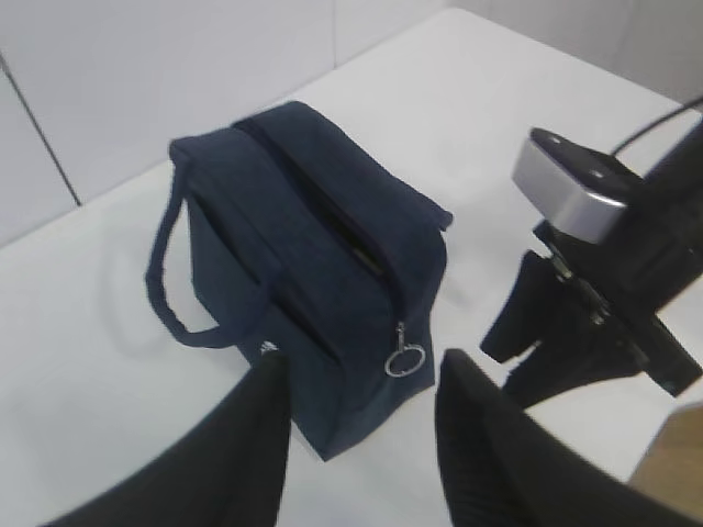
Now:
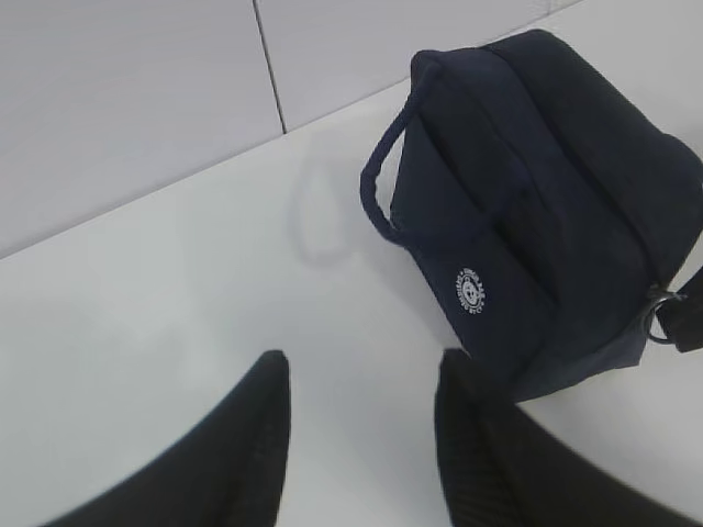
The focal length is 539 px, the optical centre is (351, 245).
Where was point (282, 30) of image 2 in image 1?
[55, 104]
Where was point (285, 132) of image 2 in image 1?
[79, 204]
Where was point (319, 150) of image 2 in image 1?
[120, 219]
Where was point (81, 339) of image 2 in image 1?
out of view
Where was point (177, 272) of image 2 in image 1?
out of view
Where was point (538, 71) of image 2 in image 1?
[290, 145]
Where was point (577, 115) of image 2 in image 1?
[324, 184]
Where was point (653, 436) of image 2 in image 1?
hidden
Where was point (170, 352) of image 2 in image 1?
out of view
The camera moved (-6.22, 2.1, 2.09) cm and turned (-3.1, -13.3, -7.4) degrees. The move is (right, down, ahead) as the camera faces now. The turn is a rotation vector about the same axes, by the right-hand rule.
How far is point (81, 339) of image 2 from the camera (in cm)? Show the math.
In image 1: out of view, so can't triangulate
Depth ~ 47.3 cm
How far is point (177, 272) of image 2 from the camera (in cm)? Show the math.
In image 1: out of view, so can't triangulate
Depth ~ 50.9 cm
